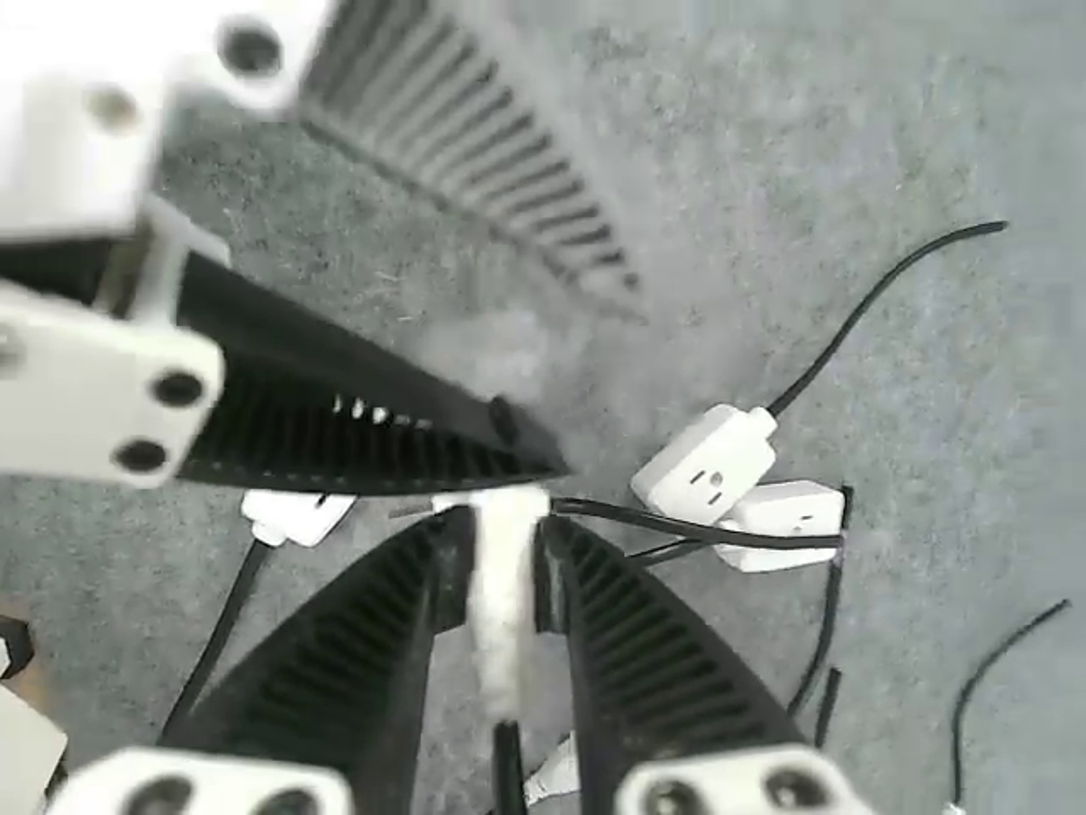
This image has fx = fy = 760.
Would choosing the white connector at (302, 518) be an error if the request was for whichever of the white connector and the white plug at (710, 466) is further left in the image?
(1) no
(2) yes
1

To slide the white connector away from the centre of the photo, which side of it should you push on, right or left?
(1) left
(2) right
2

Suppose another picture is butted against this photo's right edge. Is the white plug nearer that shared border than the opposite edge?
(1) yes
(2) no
1

